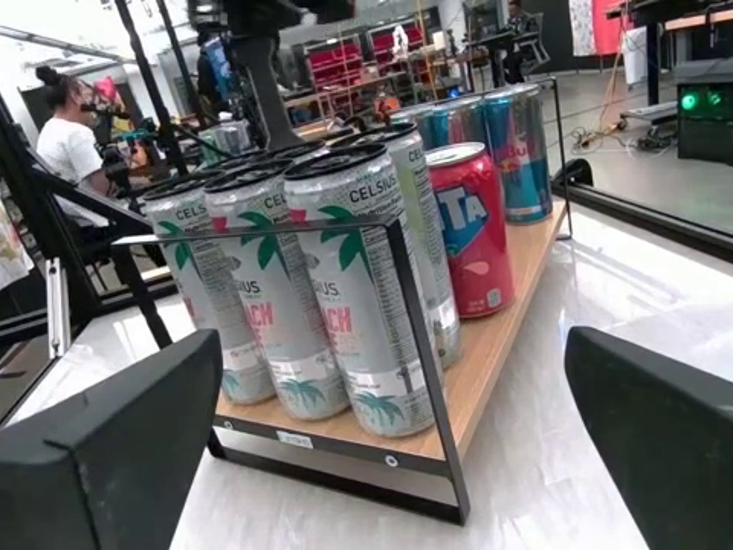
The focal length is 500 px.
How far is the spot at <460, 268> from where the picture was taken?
36.4 cm, roughly.
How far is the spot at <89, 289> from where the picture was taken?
76.4 cm, roughly.
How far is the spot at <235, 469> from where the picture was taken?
35.9 cm, roughly.
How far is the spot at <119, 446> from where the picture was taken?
6.9 cm, roughly.
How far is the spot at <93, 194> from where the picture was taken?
73.1 cm, roughly.
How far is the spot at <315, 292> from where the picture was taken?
27.9 cm, roughly.
